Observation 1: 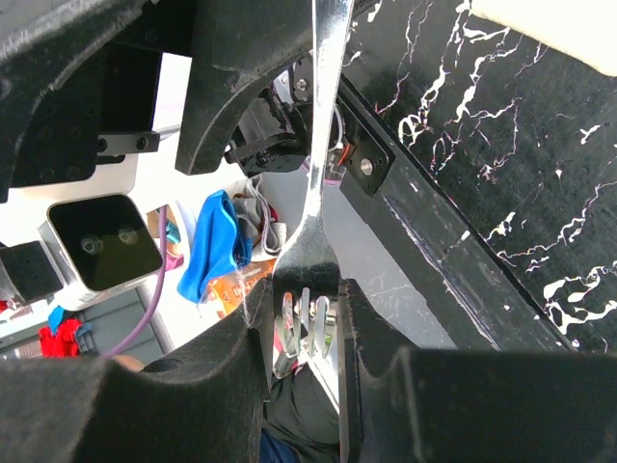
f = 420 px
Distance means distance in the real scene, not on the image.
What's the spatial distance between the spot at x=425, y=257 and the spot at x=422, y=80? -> 0.182 m or so.
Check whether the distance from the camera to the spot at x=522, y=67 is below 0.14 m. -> No.
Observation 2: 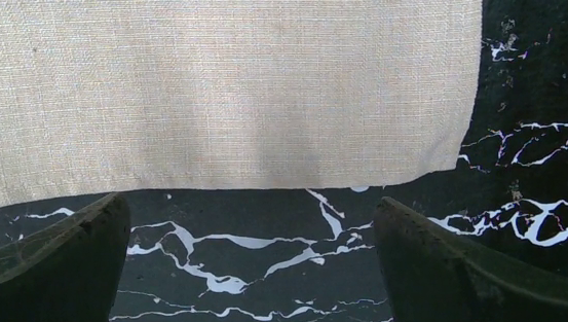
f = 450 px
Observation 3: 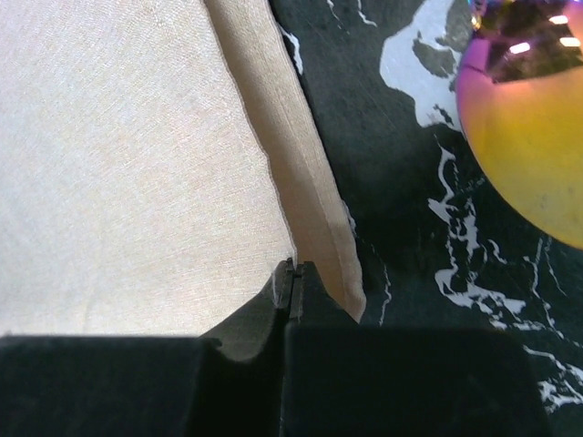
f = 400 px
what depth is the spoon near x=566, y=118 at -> Approximately 0.087 m.
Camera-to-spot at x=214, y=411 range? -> Its depth is about 0.041 m.
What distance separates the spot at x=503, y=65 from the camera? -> Roughly 0.094 m.
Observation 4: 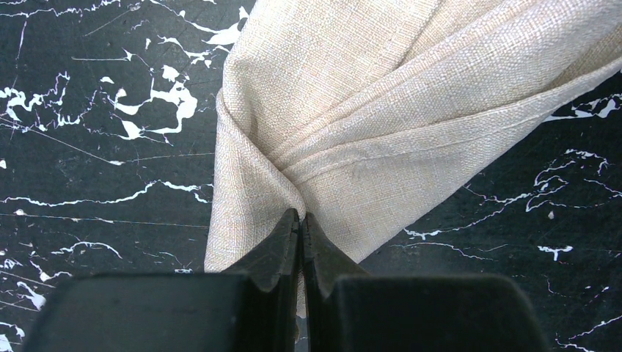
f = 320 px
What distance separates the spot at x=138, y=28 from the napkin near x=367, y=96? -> Around 0.104 m, point to point.
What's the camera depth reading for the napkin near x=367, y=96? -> Close to 0.125 m.
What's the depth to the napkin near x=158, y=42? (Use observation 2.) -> I'd estimate 0.182 m.
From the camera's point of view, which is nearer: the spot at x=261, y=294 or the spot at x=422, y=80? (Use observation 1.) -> The spot at x=261, y=294, I think.
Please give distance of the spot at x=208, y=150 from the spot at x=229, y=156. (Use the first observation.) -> Straight line: 0.229 m.
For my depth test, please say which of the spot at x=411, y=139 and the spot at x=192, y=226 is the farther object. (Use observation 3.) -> The spot at x=192, y=226 is the farther one.
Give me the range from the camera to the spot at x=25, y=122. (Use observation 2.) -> Depth: 0.184 m.
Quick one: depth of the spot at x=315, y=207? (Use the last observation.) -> Around 0.147 m.
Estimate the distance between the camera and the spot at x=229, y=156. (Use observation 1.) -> It's about 0.414 m away.
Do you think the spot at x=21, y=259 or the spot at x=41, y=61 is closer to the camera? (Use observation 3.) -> It looks like the spot at x=41, y=61 is nearer.
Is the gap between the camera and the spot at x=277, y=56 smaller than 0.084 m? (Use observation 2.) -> No.
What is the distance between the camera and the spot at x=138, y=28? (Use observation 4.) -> About 0.138 m.
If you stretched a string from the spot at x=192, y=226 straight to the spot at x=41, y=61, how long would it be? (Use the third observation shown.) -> It comes to 0.117 m.
